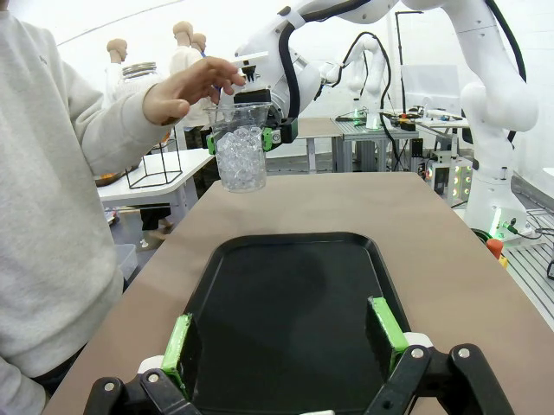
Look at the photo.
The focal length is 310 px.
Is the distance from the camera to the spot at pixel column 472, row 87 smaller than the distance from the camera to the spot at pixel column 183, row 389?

Nope

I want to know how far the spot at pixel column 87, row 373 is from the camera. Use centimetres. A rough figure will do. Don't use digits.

Twenty-nine centimetres

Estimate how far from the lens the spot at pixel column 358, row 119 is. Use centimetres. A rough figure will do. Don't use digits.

Two hundred sixty-seven centimetres

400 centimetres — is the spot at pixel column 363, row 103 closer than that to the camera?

Yep

